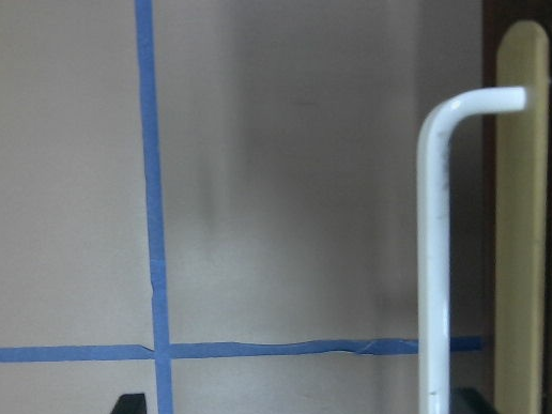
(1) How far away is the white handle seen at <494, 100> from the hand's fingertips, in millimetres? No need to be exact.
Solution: 117 mm
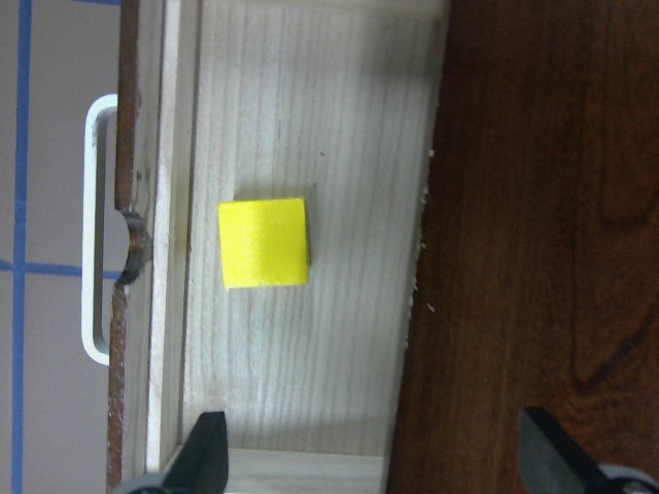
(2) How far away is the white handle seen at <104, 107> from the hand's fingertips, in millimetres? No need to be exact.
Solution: 232 mm
